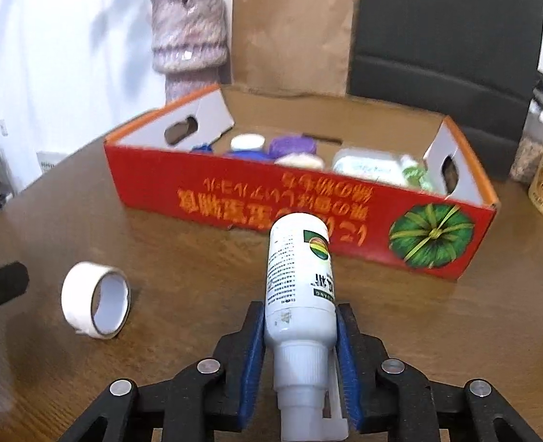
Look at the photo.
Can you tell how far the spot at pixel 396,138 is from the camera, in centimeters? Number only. 35.4
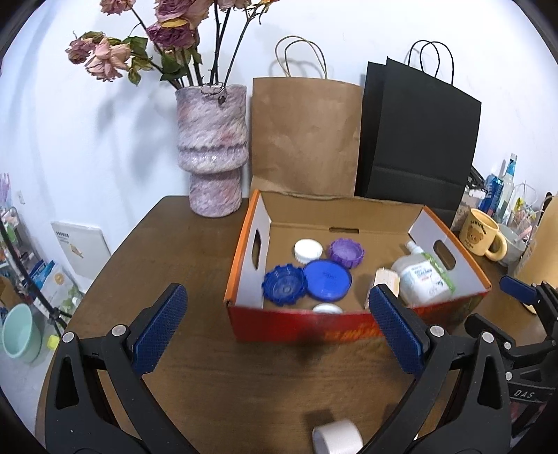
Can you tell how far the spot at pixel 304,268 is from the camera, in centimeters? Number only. 27.3
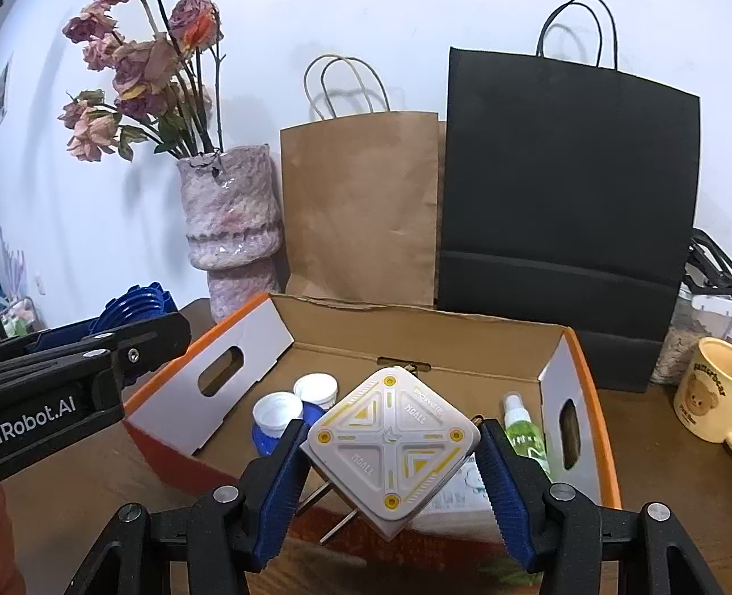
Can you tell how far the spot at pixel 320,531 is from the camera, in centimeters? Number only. 16.2
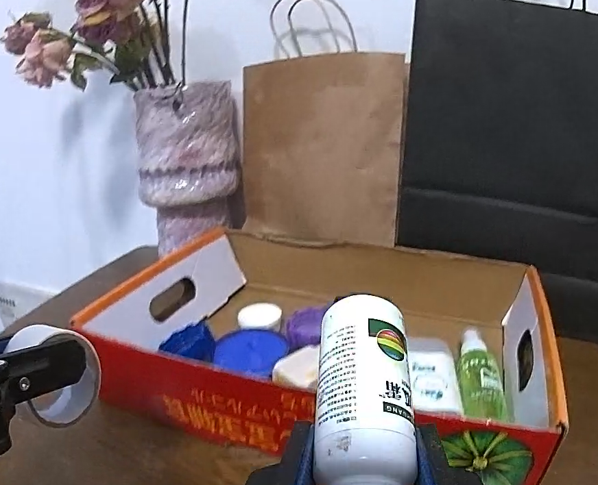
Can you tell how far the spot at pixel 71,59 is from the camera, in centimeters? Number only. 44.3
